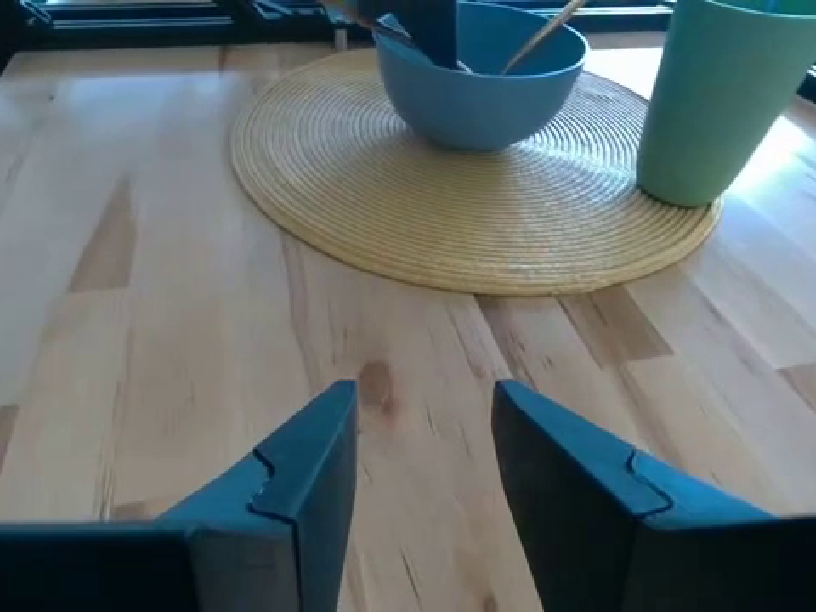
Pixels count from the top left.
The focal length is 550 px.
(1) To place the grey-blue bowl at (478, 111) at the green cup at (747, 45), which direction across the image would it travel, left or right?
1. right 2. left
Solution: 1. right
(2) Horizontally in the photo, is the path from the utensil at (538, 39) to the green cup at (747, 45) to the right or to the left?
1. left 2. right
Solution: 2. right
(3) Which vertical direction in the image should the gripper move in to avoid contact with the green cup at (747, 45)?
1. down 2. up
Solution: 1. down
